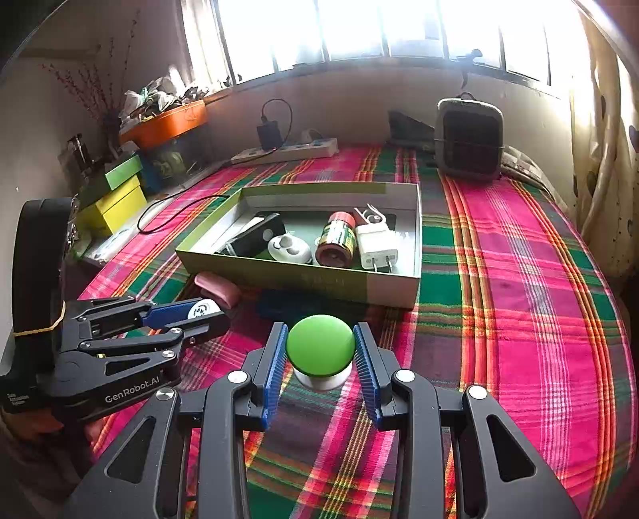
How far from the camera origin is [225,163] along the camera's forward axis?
591mm

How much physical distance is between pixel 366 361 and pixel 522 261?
219 mm

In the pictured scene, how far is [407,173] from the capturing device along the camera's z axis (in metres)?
0.37

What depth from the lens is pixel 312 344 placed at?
11.2 cm

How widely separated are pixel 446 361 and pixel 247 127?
0.70 meters

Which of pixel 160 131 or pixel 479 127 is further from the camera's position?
pixel 160 131

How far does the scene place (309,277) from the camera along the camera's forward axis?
18.9 cm

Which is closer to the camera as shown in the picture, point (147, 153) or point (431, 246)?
point (431, 246)

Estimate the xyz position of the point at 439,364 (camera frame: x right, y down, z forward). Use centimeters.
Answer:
(8.2, 6.4, 14.1)

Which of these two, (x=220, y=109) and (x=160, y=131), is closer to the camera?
(x=160, y=131)

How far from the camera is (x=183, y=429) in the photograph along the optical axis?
60 mm

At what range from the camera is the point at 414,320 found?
0.561 feet

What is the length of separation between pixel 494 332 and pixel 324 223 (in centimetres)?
21.0

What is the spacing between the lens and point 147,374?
0.09 meters

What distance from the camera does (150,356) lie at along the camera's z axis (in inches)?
3.86

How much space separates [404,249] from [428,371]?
0.405 feet

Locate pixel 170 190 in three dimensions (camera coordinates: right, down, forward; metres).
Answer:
(-0.403, -0.213, 0.562)

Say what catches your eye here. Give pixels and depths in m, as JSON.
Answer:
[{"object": "orange tray", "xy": [167, 122], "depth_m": 0.456}, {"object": "green box", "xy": [320, 280], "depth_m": 0.187}]
